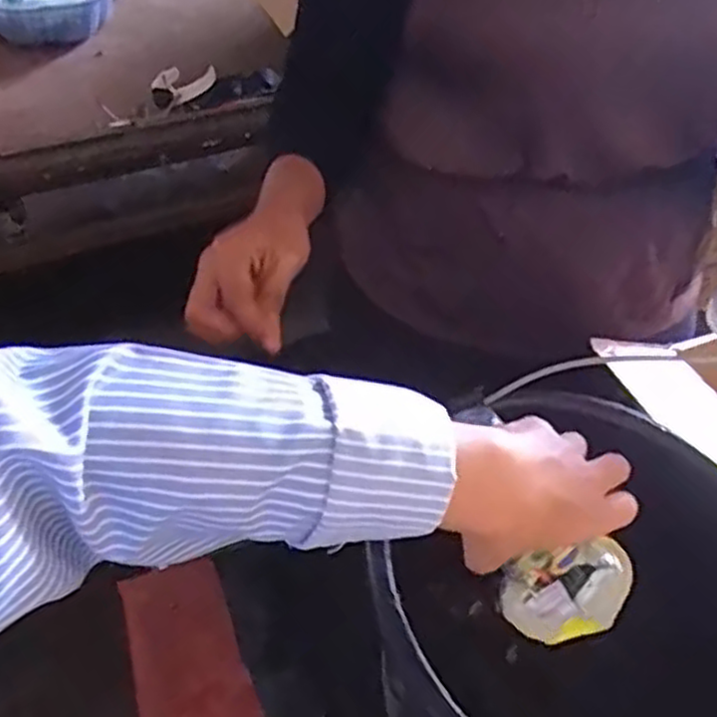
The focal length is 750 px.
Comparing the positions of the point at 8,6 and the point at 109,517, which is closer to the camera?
the point at 109,517

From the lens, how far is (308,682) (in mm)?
627

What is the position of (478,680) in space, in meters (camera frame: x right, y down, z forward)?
(0.098, 0.269, 0.655)

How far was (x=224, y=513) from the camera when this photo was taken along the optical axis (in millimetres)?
294

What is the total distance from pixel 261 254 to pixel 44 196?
0.640 metres

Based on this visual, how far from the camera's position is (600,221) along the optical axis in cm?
62.6

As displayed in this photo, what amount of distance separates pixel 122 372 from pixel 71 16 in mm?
1198

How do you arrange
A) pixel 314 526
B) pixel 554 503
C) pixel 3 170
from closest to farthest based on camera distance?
pixel 314 526 → pixel 554 503 → pixel 3 170

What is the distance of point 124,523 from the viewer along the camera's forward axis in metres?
0.282

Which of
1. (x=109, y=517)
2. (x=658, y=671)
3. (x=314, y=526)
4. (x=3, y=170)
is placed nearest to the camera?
(x=109, y=517)

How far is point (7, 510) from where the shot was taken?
23.9cm

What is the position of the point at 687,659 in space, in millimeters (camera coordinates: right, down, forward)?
(245, 226, 606)

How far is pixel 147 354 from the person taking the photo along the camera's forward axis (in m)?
0.288

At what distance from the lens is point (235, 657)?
63.0 cm

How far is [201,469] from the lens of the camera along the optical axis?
0.930 feet

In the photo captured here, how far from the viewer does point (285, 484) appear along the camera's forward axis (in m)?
0.295

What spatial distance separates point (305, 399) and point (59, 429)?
0.324ft

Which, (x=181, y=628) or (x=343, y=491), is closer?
(x=343, y=491)

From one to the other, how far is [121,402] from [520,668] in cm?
49.6

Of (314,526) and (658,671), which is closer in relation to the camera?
(314,526)

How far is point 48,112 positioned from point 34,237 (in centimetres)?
25.0

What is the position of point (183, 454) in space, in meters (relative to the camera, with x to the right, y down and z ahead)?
(-0.067, 0.037, 0.282)

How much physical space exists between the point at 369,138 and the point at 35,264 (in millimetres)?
619
